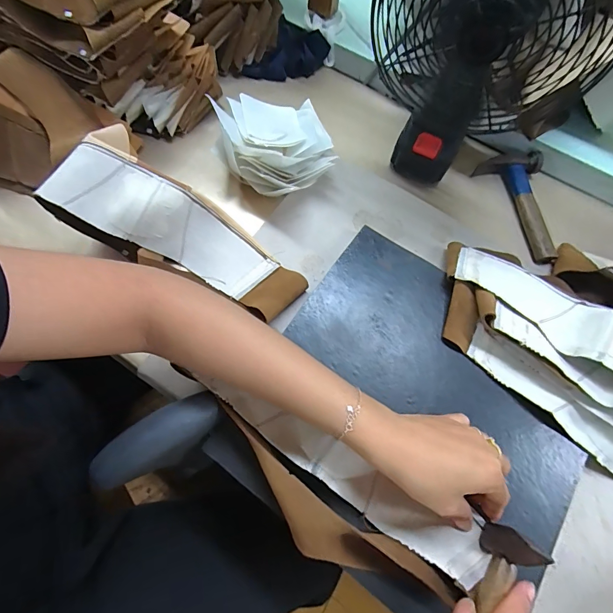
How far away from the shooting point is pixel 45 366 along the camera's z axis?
0.51 m

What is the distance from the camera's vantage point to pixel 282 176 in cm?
43.9

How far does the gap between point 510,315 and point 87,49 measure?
53.0 centimetres

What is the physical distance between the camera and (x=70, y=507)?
1.421 ft

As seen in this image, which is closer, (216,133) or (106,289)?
(106,289)

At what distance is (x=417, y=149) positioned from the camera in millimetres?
449

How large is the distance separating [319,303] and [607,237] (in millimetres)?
397

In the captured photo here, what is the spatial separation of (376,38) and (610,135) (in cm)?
37.6

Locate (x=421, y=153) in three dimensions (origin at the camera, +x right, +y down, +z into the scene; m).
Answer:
(0.143, -0.193, 0.450)

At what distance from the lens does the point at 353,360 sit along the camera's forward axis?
1.243 ft

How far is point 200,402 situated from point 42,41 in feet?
1.52

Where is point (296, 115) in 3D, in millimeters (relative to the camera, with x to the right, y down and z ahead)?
(-13, -248, 460)

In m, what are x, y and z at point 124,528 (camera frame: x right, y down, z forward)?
(-0.227, 0.276, 0.453)

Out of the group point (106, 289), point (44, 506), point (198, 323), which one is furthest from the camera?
point (44, 506)

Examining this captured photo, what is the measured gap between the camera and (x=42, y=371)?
0.50 meters

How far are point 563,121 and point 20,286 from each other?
2.094 feet

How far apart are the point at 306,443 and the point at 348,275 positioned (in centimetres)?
18.5

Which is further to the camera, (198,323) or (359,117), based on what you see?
(359,117)

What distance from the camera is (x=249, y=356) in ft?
0.90

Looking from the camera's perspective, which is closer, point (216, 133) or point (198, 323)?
point (198, 323)

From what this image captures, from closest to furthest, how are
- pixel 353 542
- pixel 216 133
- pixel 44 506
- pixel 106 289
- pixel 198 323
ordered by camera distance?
pixel 106 289 < pixel 198 323 < pixel 353 542 < pixel 44 506 < pixel 216 133

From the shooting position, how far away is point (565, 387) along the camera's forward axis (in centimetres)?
35.9

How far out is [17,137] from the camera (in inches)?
16.85
